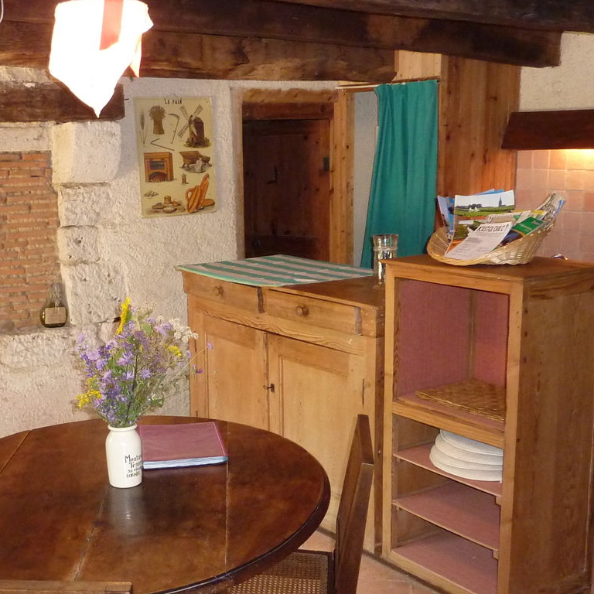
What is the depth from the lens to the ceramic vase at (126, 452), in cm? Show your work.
Edges: (122, 426), (126, 488)
Physical size across the line of sight ≈ 15.4 cm
Apparent size = √((126 - 122)² + (488 - 426)²) = 62 px
Focal length ≈ 890 px
Depth = focal length × physical size / apparent size = 890 × 15.4 / 62 = 221.1 cm
